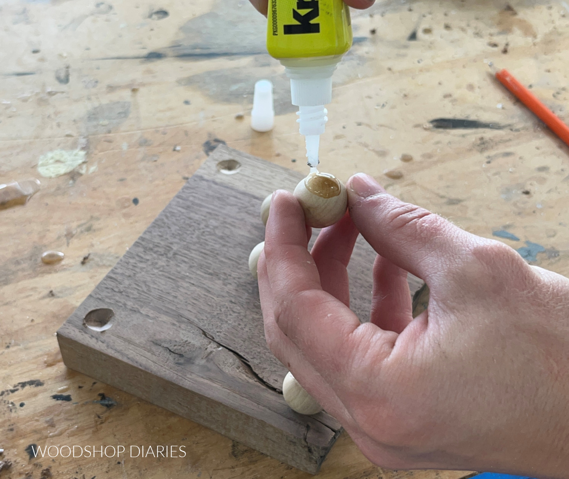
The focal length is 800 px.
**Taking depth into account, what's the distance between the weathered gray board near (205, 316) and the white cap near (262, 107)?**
5.5 in

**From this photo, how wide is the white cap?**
0.4 in

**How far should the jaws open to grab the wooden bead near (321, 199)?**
0.7 in

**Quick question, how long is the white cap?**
1.0 in

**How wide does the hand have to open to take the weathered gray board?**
3.9 in

